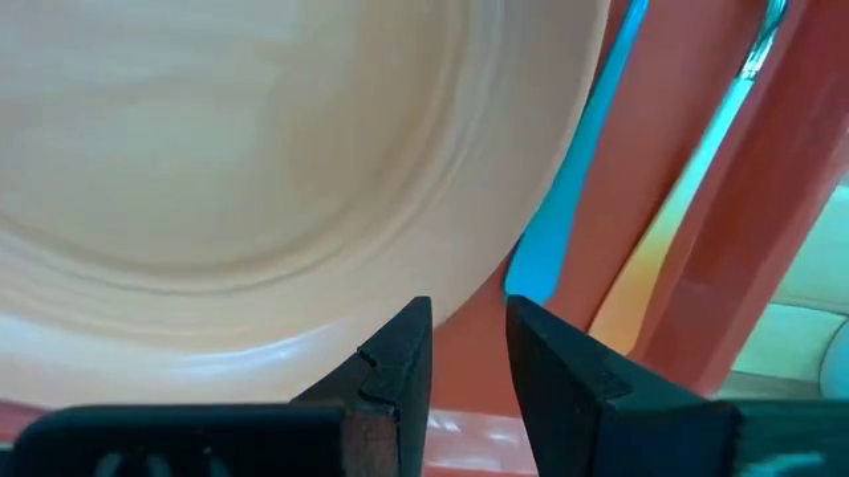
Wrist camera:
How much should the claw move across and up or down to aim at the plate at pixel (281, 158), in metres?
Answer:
0.058 metres to the left / 0.032 metres up
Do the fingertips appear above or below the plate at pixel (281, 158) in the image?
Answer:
below
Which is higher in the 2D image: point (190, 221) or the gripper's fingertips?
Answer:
point (190, 221)
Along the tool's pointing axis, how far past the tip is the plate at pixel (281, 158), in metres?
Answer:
0.043 metres
